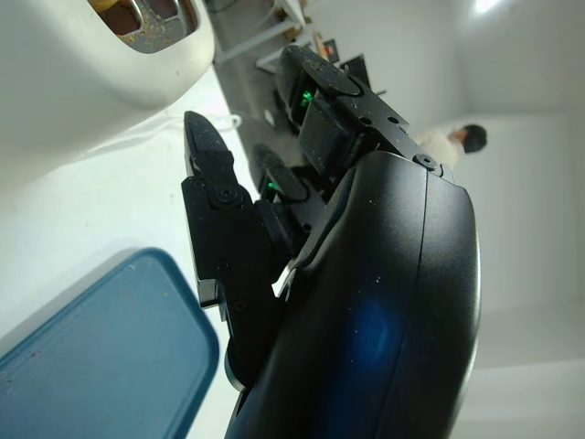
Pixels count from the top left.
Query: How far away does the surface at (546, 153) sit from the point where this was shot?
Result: 263 centimeters, roughly.
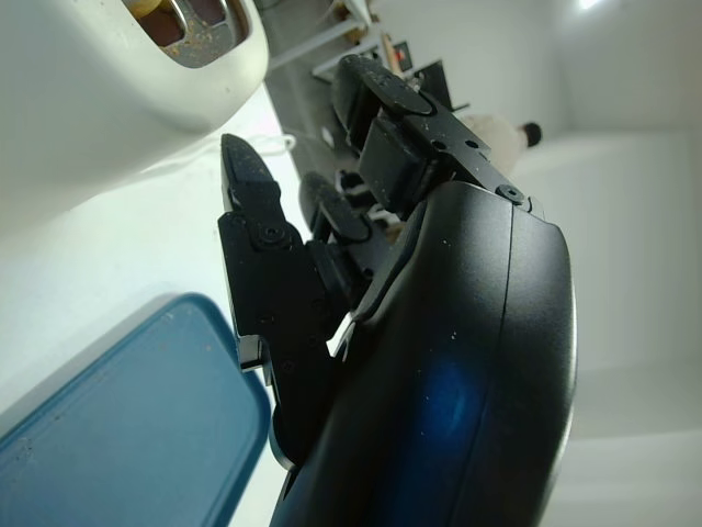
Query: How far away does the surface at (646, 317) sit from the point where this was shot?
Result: 291 centimeters, roughly.
